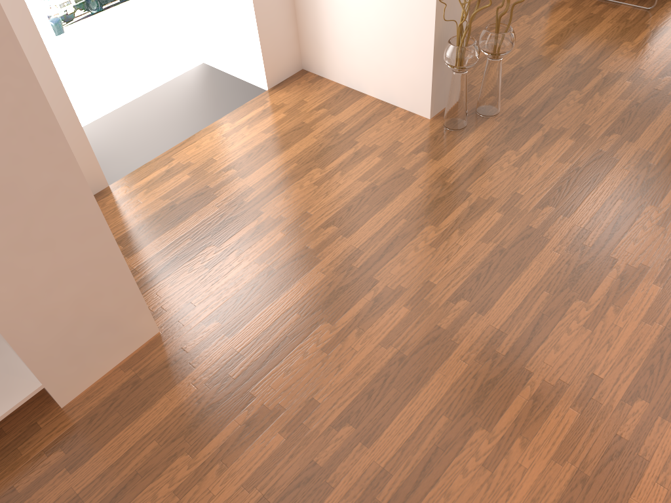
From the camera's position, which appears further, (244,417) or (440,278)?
(440,278)

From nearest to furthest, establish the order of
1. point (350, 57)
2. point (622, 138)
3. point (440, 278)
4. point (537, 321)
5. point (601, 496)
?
1. point (601, 496)
2. point (537, 321)
3. point (440, 278)
4. point (622, 138)
5. point (350, 57)

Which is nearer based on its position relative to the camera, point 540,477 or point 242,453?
point 540,477

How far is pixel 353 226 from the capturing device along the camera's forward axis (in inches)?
119

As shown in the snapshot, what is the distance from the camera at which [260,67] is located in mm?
3963

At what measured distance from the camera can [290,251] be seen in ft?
9.63

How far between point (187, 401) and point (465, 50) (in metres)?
2.30

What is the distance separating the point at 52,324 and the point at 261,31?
7.88 ft

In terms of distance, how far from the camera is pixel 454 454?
7.04 feet

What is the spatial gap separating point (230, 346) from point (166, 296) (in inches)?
18.2

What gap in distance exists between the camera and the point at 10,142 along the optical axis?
69.3 inches

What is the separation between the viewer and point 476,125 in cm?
358

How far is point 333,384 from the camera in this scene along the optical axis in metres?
2.39

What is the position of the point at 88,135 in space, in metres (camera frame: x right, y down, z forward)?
(-1.69, -0.79, 3.97)

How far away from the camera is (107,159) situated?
13.7 ft

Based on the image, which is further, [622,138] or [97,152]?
[97,152]

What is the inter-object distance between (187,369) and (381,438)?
0.88 metres

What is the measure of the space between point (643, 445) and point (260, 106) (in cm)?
295

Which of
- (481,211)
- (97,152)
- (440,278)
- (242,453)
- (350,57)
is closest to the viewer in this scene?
(242,453)

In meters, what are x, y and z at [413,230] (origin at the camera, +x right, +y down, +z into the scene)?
(0.40, -0.11, 2.98)

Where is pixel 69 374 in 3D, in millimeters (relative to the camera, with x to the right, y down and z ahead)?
(-1077, 500, 2350)

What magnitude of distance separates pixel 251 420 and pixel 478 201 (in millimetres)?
1645

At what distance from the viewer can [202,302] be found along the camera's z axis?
9.00 ft
